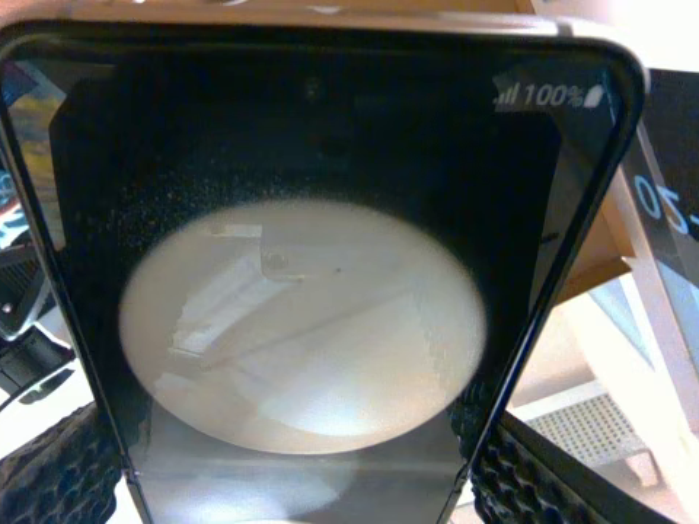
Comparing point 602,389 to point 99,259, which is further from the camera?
point 602,389

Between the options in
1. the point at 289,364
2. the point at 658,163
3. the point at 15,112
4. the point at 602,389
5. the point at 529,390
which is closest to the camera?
the point at 15,112

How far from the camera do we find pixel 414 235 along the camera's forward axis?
0.215 ft

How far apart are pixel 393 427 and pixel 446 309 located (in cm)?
2.6

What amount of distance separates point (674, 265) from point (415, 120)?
1062 millimetres

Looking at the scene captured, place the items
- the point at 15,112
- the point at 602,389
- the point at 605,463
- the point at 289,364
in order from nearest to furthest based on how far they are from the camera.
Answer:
the point at 15,112
the point at 289,364
the point at 605,463
the point at 602,389

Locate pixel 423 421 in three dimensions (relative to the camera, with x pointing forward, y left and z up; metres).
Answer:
(0.086, -0.013, -0.028)

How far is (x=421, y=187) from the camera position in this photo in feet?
0.203

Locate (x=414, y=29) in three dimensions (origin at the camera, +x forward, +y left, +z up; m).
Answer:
(0.052, -0.007, 0.025)

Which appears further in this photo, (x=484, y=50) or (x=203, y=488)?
(x=203, y=488)

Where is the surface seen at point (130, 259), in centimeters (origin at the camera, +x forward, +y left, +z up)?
(6.4, 3.1, 0.0)

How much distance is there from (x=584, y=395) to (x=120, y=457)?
262.8cm

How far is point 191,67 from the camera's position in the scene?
0.168 ft

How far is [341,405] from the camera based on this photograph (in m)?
0.081

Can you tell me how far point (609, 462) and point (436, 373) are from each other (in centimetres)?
231.2

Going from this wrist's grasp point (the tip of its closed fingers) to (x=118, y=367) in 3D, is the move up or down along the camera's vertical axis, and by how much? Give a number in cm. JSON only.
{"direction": "up", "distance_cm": 1.7}

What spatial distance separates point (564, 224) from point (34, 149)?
6.9cm

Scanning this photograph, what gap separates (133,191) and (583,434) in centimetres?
248.7

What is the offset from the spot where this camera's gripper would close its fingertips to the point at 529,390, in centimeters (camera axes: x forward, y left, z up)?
(263.7, -100.5, -68.6)

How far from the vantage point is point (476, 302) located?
0.073m

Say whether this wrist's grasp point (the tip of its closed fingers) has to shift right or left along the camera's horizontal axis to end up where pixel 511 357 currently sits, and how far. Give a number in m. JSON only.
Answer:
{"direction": "right", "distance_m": 0.036}

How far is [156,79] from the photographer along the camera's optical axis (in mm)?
51

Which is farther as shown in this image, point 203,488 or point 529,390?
point 529,390

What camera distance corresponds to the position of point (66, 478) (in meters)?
0.070

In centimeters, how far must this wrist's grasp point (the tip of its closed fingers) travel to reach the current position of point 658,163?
88.6

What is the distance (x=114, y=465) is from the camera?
8.7 centimetres

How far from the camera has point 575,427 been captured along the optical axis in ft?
7.350
